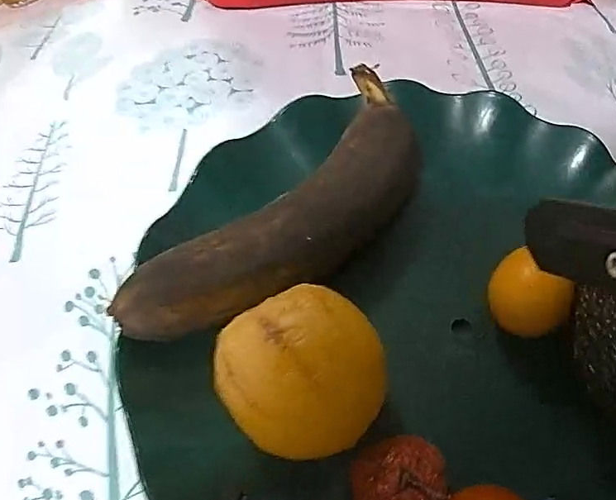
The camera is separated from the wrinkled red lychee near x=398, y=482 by 0.131 meters.
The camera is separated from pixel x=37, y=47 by 0.321 meters.
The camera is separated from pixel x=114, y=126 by 0.259 meters.
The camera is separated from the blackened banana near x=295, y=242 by 0.169 meters.
